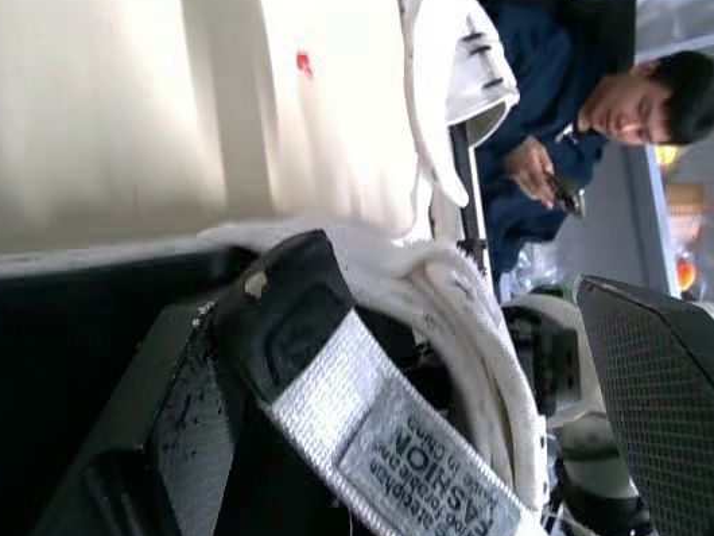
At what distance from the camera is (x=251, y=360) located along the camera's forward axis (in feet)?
0.242

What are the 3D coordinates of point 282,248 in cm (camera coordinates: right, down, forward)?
(-1.2, -0.3, 8.7)

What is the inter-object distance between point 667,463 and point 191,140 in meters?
0.131

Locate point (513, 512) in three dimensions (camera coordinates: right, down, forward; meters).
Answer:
(0.026, 0.040, 0.086)

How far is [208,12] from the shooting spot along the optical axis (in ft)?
0.516

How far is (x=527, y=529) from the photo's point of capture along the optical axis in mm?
87

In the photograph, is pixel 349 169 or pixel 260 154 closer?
pixel 260 154

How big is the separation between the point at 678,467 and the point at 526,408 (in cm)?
3.6

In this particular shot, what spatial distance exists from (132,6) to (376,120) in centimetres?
19.0

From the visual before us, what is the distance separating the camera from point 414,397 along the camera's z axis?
86 mm

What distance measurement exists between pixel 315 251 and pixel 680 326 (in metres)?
0.056

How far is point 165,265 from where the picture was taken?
0.312 ft

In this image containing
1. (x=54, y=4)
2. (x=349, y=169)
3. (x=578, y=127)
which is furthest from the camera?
(x=578, y=127)

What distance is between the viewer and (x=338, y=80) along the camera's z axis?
0.254m

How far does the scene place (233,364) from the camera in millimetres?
76

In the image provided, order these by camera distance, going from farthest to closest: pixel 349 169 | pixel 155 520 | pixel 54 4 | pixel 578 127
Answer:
pixel 578 127
pixel 349 169
pixel 54 4
pixel 155 520

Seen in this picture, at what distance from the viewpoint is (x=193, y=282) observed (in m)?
0.099

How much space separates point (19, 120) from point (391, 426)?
90mm

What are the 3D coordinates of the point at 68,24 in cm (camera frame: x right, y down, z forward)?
(-6.3, -5.3, 11.2)

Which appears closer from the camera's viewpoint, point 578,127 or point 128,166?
point 128,166

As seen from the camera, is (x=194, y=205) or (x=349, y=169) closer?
(x=194, y=205)

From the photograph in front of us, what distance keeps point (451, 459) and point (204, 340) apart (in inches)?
1.69

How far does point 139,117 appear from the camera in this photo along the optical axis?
0.129m
